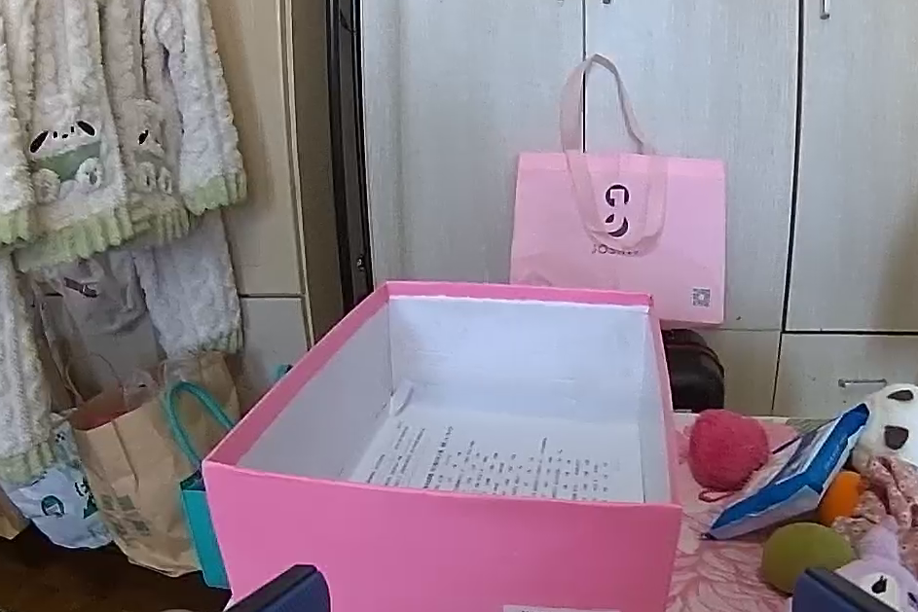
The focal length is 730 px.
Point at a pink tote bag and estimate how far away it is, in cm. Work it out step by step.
Position in the image: (596, 222)
Edges: (516, 181), (725, 195)
Span in pixels = sqrt((725 - 516)^2 + (195 - 181)^2) = 209 px
Real span ≈ 30.9 cm
Distance from the camera = focal length * real span / span in pixels = 730 * 30.9 / 209 = 107.9 cm
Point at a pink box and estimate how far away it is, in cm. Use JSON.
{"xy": [466, 454], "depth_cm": 51.6}
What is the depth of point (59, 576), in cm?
126.8
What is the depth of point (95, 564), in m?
1.319
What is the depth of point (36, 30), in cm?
69.2
